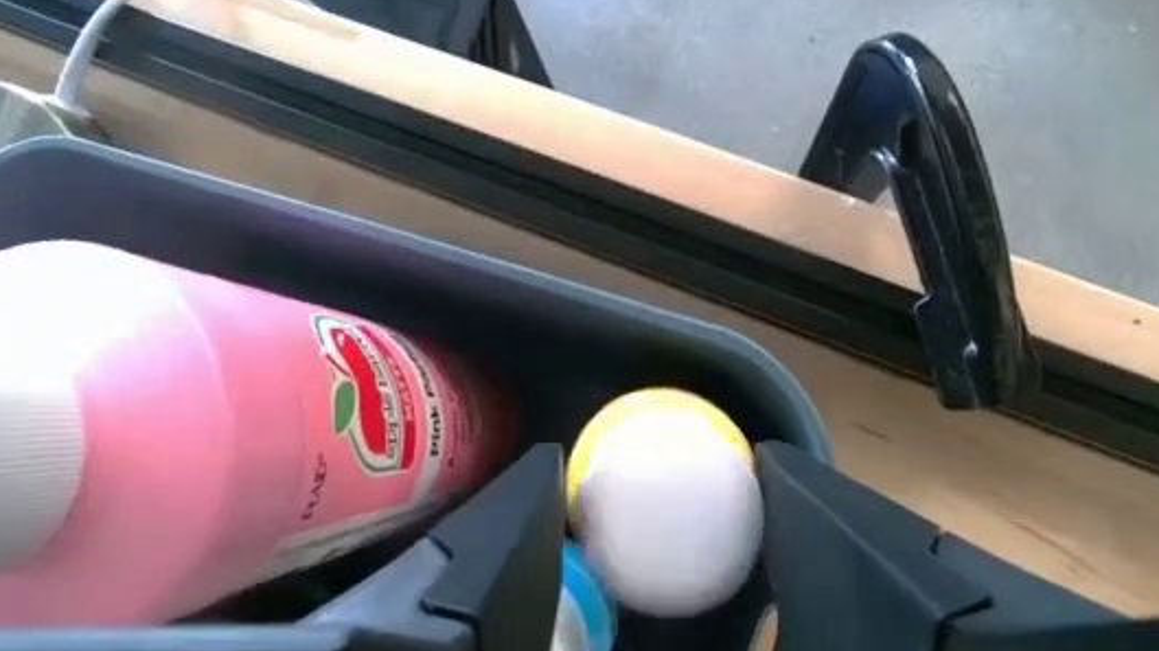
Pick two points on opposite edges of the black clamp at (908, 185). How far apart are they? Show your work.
Real size ≈ 9.5 cm
Edges: (845, 71), (1021, 387)
Size in the image = √((1021 − 845)² + (387 − 71)²) = 362 px
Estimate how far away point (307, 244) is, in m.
0.15
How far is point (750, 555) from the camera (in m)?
0.10
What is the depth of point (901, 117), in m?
0.17
